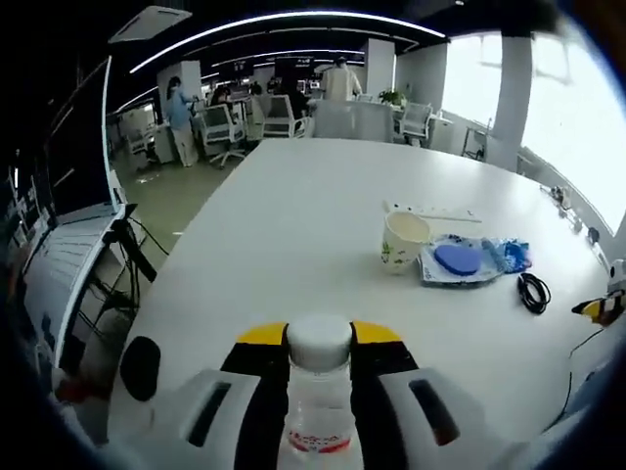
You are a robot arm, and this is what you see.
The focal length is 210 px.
Operator: Distance of point (x=248, y=92) from the lens? I need it in m. Round it. Answer in JSON.
Robot: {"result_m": 2.62}
Operator: What is the true 3D distance from point (x=469, y=240) to point (x=248, y=92)? I need it in m. Round it. Answer in JSON.
Robot: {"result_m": 3.53}
Operator: depth check: point (x=171, y=121) beyond point (x=464, y=367)? Answer in JSON.
Robot: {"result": true}
Operator: Give the depth of point (x=461, y=162) relative to the camera. I need it in m. Round it. Answer in JSON.
Robot: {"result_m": 0.82}
Operator: So how far away from us is point (x=327, y=92) in this picture? I need it in m. Round it. Answer in JSON.
Robot: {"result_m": 2.20}
Operator: distance from point (x=327, y=92) to point (x=171, y=121)? I need it in m. Round it. Answer in JSON.
Robot: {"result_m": 2.44}
Operator: Please give distance of point (x=319, y=273) from point (x=461, y=162). I need it in m. Round it. Answer in JSON.
Robot: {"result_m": 0.96}
